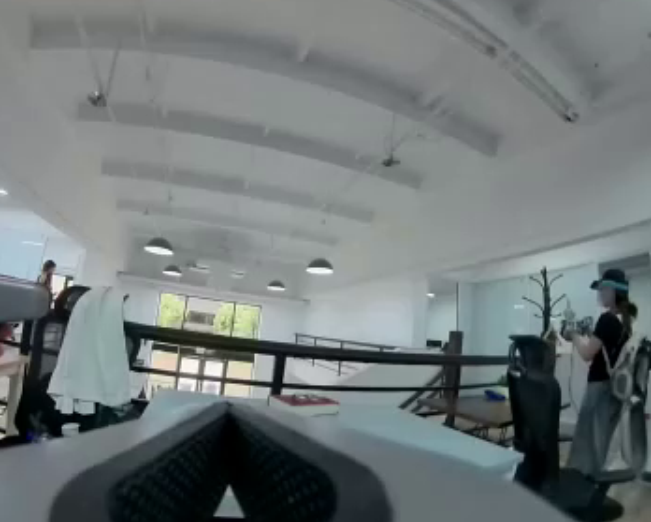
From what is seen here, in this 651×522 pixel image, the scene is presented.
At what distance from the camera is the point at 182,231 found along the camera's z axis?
585.7 centimetres

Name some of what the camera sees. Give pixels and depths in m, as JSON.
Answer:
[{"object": "red book", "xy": [307, 401], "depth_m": 1.141}]

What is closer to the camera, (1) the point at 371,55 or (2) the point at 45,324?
(2) the point at 45,324

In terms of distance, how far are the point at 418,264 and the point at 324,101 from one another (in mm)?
3103

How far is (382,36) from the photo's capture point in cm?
231.9

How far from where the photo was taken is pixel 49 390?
681 millimetres

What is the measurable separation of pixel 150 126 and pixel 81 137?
1318 mm

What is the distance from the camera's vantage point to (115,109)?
2.788m

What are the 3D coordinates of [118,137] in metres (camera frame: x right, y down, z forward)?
(-2.925, -1.904, 3.245)

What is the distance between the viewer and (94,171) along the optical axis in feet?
11.998

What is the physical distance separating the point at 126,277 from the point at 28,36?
5050 millimetres

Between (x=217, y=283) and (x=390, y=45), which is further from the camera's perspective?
(x=217, y=283)

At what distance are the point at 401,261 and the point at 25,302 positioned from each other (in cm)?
557.6

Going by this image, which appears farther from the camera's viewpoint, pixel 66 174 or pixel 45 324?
pixel 66 174

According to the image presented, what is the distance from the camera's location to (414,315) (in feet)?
16.495

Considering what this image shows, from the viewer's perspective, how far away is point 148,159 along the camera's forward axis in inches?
155.77

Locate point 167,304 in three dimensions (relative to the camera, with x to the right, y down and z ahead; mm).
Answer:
(-3424, 965, 5507)

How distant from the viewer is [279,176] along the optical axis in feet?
15.846
